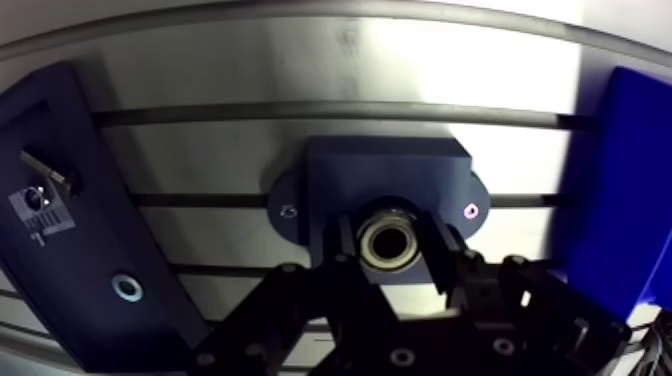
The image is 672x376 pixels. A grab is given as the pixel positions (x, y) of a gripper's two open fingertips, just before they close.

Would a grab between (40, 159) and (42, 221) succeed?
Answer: No

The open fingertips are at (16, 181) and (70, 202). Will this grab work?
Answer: Yes

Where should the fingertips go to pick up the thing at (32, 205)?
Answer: [[24, 167], [62, 218]]

